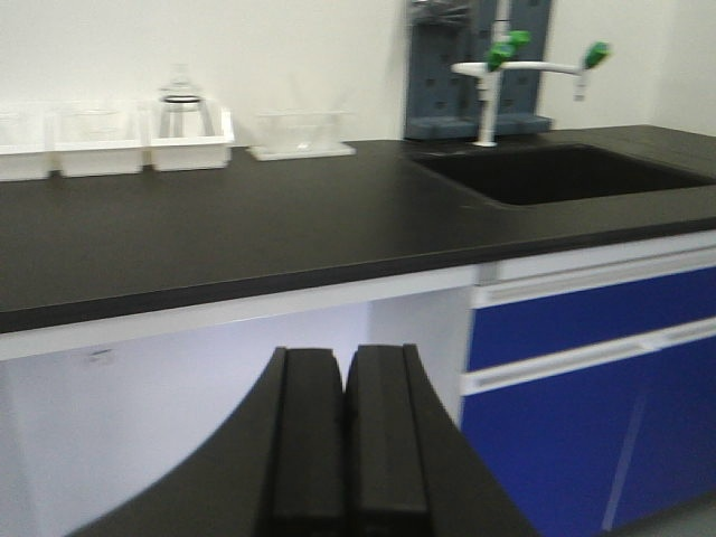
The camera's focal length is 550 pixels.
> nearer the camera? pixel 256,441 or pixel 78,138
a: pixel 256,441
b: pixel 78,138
a
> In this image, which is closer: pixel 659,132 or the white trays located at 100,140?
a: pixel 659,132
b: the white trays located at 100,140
b
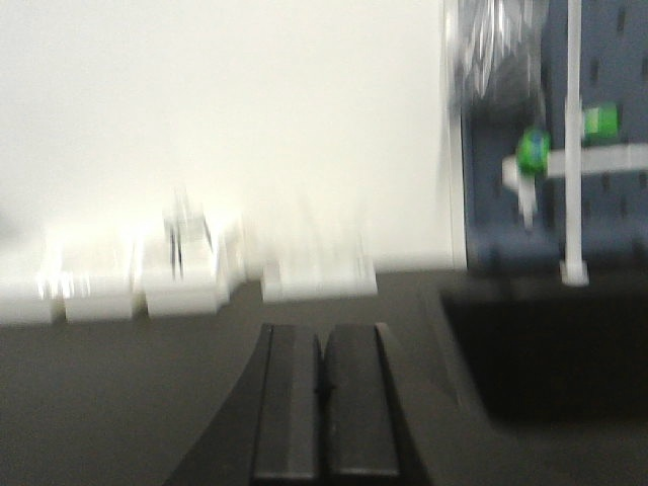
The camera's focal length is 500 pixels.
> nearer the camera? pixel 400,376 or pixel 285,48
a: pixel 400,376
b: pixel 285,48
a
